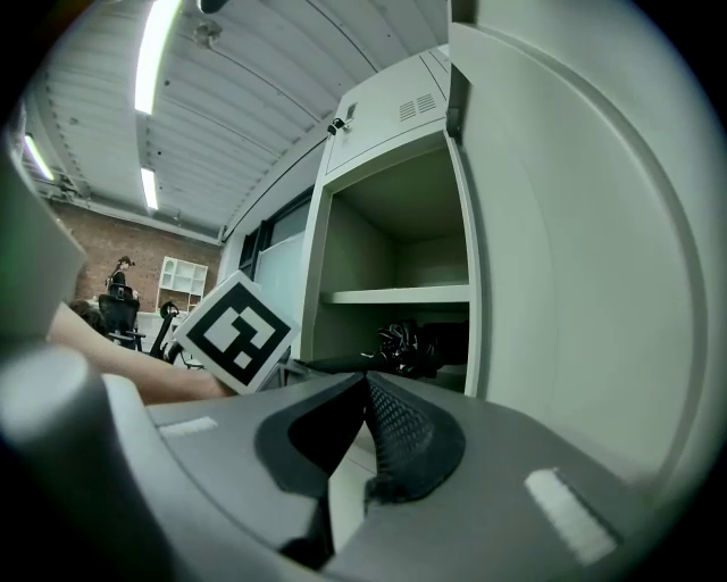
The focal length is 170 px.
Prompt: How far back from the lens is point x=422, y=275?
Options: 0.856 metres | 0.566 metres
Response: 0.566 metres

Prompt: depth from camera for the umbrella at x=400, y=344
Options: 0.069 metres | 0.124 metres | 0.222 metres
Response: 0.222 metres

Prompt: the depth at point x=307, y=349?
Options: 0.266 metres | 0.135 metres | 0.068 metres
Response: 0.266 metres

Prompt: How much extra distance from the camera does point x=299, y=225 have compared with point x=341, y=248?
Options: 1.569 metres | 2.949 metres | 0.834 metres
Response: 1.569 metres

Prompt: Check: point x=460, y=249 nearer than 0.7 metres to camera?
Options: Yes | No
Response: Yes

Prompt: What's the camera's distance to point x=412, y=169?
Options: 0.682 metres | 0.246 metres | 0.486 metres | 0.346 metres
Response: 0.246 metres

Prompt: What's the z-distance of point x=347, y=216 from the camera?
Options: 0.253 metres | 0.363 metres
Response: 0.363 metres

